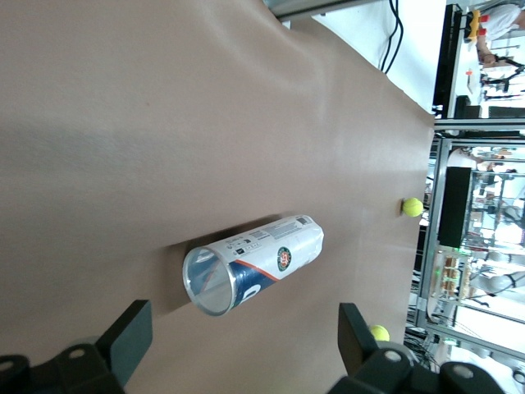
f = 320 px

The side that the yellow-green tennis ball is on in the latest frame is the right.
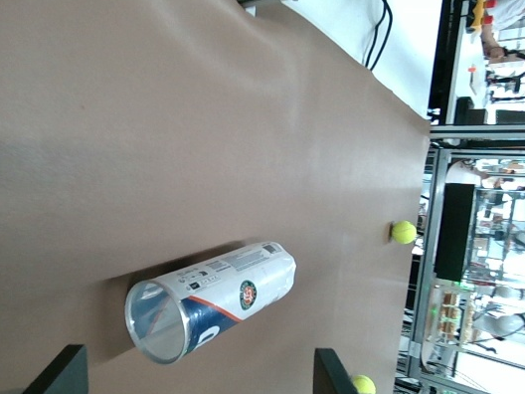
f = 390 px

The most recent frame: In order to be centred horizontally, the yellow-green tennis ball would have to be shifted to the left.
